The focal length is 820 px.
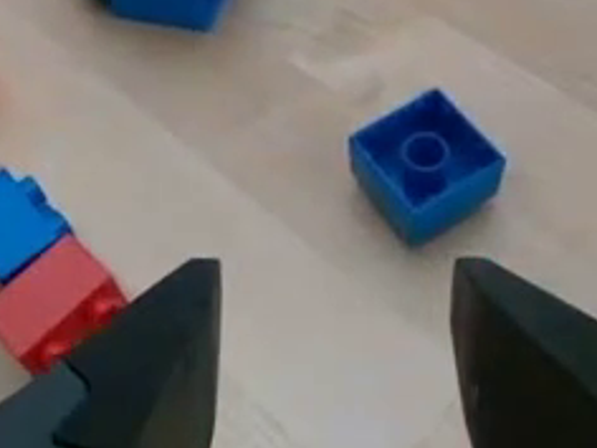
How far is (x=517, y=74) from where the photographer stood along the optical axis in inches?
10.69

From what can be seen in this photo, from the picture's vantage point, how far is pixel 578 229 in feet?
0.797

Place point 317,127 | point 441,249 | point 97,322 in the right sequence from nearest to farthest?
point 97,322 < point 441,249 < point 317,127

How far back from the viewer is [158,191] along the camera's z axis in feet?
0.855

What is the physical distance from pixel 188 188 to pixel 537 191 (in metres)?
0.107

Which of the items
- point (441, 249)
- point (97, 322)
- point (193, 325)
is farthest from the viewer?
point (441, 249)

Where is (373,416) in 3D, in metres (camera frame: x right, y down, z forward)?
(0.019, 0.050, 0.222)

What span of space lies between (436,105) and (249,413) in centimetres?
10.2

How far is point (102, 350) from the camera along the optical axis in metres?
0.077

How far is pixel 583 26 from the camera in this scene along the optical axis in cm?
27.9

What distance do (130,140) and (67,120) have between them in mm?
26

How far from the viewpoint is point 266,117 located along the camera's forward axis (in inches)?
10.68

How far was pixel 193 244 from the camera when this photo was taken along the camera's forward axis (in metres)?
0.251

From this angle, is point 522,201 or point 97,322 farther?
point 522,201

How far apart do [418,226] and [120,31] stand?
13.8 cm

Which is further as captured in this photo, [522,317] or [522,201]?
[522,201]

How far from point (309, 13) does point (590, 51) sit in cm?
9.7

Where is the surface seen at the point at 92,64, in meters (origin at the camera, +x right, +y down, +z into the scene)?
(-0.075, -0.058, 0.289)

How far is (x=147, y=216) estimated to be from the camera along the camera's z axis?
0.841ft

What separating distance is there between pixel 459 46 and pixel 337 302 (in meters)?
0.102

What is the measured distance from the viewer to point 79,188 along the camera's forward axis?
0.865 feet

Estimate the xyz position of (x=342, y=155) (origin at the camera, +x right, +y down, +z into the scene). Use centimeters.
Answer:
(1.4, -2.2, 26.2)
